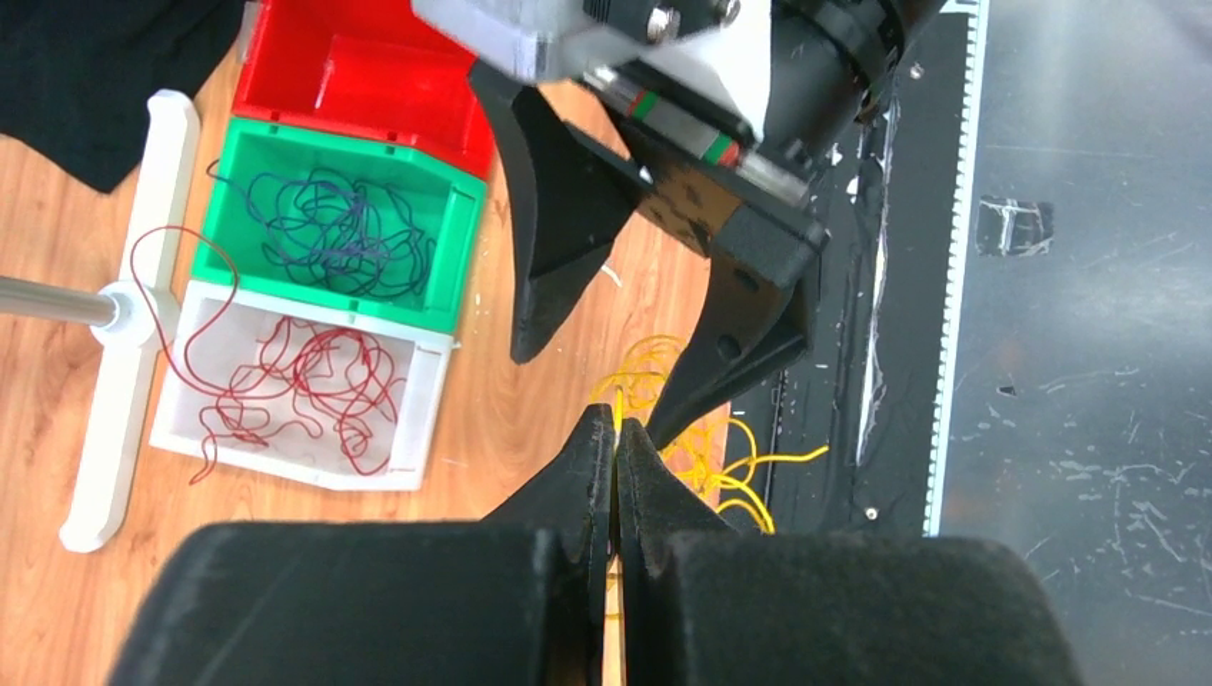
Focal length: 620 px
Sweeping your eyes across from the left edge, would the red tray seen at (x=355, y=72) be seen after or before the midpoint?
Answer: Before
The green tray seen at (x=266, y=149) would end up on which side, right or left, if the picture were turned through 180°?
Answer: Right
